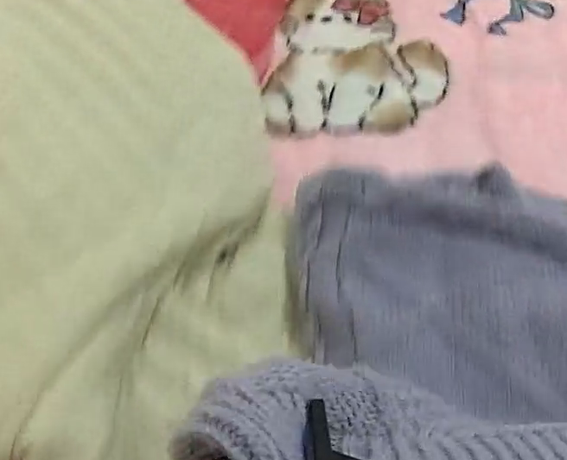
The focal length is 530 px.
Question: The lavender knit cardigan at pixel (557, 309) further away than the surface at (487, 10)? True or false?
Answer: false

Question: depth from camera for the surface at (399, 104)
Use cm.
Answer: Its depth is about 47.8 centimetres.

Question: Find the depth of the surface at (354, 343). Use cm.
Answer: 28.6 centimetres from the camera.

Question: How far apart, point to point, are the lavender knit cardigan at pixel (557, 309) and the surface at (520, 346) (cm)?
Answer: It's about 3.3 centimetres.

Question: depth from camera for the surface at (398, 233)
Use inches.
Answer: Estimated at 12.4 inches.

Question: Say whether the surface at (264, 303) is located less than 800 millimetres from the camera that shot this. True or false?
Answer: true

